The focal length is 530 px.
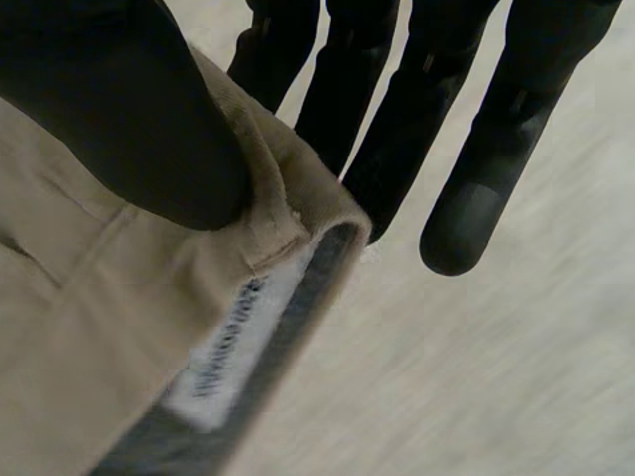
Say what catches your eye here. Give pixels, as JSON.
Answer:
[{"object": "white label", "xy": [224, 351]}, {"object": "shorts", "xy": [16, 343]}]

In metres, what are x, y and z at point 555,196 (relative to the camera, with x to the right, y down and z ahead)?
(0.295, -0.051, 0.666)

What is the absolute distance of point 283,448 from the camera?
0.643m

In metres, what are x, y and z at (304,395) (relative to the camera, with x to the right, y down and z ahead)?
(-0.016, 0.197, 0.650)

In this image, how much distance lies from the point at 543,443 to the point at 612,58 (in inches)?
19.14

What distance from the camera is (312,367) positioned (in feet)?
2.147

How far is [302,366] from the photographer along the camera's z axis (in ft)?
2.153

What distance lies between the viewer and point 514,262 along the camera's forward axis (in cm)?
65.9

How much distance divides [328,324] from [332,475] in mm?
185

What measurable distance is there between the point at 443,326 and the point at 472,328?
3.6 cm

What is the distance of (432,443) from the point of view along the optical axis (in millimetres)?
635

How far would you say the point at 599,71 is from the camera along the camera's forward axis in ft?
2.241

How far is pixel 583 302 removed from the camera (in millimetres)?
649

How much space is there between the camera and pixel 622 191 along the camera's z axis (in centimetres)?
66.3

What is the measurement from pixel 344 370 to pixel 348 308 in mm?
76
